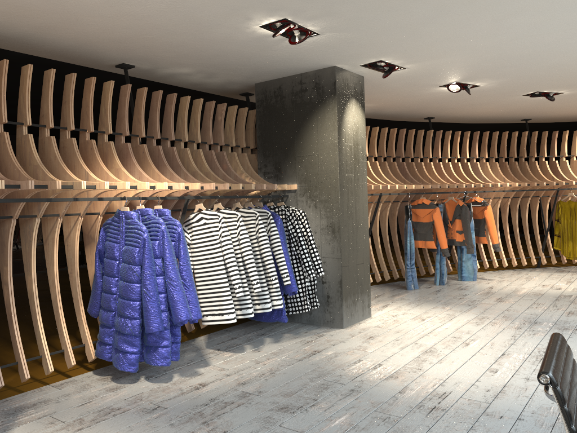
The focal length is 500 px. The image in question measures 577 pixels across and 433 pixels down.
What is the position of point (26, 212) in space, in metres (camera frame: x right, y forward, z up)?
(-2.10, 4.01, -0.04)

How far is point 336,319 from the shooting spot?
534 centimetres

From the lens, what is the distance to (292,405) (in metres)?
3.33

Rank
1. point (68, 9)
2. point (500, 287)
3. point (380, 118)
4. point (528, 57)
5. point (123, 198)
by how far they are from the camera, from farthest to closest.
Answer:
1. point (380, 118)
2. point (500, 287)
3. point (528, 57)
4. point (123, 198)
5. point (68, 9)

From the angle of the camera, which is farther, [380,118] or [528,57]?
[380,118]

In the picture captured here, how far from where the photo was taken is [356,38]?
438cm

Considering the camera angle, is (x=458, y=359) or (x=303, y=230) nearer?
(x=458, y=359)

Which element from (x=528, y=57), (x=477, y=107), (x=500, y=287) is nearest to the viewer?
(x=528, y=57)

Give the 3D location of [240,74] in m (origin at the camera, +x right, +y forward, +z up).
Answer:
(-0.53, 5.47, 1.46)

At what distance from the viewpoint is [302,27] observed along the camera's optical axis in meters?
4.06

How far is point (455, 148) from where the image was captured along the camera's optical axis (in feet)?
29.1

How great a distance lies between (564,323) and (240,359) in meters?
3.40

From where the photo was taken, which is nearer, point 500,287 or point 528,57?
point 528,57

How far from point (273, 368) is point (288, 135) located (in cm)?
265

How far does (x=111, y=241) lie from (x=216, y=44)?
1.93 metres

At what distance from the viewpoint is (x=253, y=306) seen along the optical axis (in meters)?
4.84

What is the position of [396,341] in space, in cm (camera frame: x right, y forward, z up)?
(103, 474, -127)

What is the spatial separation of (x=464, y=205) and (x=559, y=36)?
11.6ft

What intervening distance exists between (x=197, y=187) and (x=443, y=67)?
305cm

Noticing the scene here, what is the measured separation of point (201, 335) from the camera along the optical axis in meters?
5.27

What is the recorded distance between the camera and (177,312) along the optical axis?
3.78m

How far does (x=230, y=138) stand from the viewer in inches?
232

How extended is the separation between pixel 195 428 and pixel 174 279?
3.76 feet
